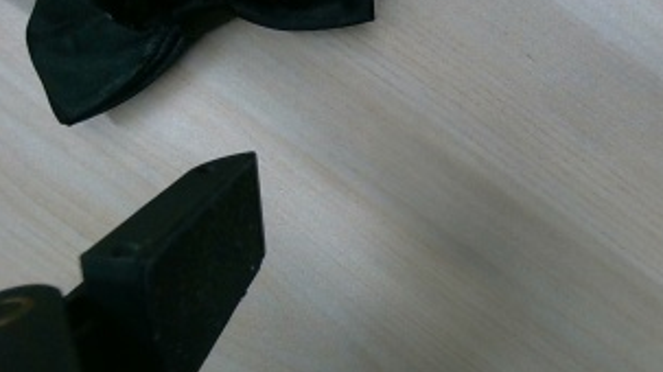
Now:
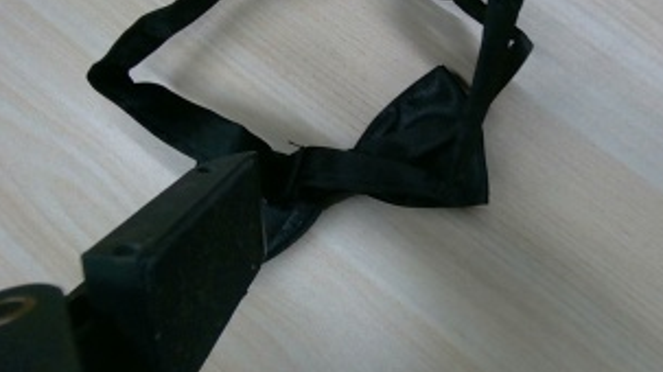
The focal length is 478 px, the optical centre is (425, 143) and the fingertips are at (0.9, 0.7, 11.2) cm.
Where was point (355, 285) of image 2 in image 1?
[238, 123]
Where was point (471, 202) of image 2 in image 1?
[355, 21]
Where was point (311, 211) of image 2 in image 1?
[175, 35]
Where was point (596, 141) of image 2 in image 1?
out of view
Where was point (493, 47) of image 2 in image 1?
out of view
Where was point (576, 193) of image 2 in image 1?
[477, 15]
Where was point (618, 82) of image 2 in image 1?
out of view
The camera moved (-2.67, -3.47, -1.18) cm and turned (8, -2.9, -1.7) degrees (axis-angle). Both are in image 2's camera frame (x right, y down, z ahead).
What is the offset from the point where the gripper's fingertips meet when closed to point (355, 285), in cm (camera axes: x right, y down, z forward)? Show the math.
Same point in image 1: (238, 123)
Lens distortion: small
Without the rotation = (238, 123) rotated by (-8, 2.9, 1.7) degrees = (265, 185)
Disparity in y = 185 - 285 = -100 px
Pixels from centre = 185 - 143 = 42 px
Depth = (focal length · move down - pixels from centre · move ahead) / disparity = (478 · (-3.47) - 42 · (-1.18)) / (-100) = (-1658.66 - (-49.56)) / (-100) = -1609.1 / (-100) = 16.1 cm
Right of the camera = (x - centre x) · depth / focal length = (355 - 425) · 16.1 / 478 = -2.4 cm
Down from the camera = (y - centre y) · depth / focal length = (285 - 143) · 16.1 / 478 = 4.8 cm
Offset = (right, down, depth) - fingertips = (-2.4, 4.8, 16.1) - (0.9, 0.7, 11.2) = (-3.3, 4.1, 4.9) cm
Would closing now pinch that exact spot? no
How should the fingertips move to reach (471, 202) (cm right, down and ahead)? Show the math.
Same point in image 1: (355, 21)
Lens distortion: small
Without the rotation = (355, 21) rotated by (-8, 2.9, 1.7) degrees = (384, 89)
Disparity in y = 89 - 202 = -113 px
Pixels from centre = 89 - 143 = -54 px
Depth = (focal length · move down - pixels from centre · move ahead) / disparity = (478 · (-3.47) - (-54) · (-1.18)) / (-113) = (-1658.66 - 63.72) / (-113) = -1722.38 / (-113) = 15.2 cm
Right of the camera = (x - centre x) · depth / focal length = (471 - 425) · 15.2 / 478 = 1.5 cm
Down from the camera = (y - centre y) · depth / focal length = (202 - 143) · 15.2 / 478 = 1.9 cm
Offset = (right, down, depth) - fingertips = (1.5, 1.9, 15.2) - (0.9, 0.7, 11.2) = (0.6, 1.2, 4.0) cm
Would closing now pinch that exact spot? no
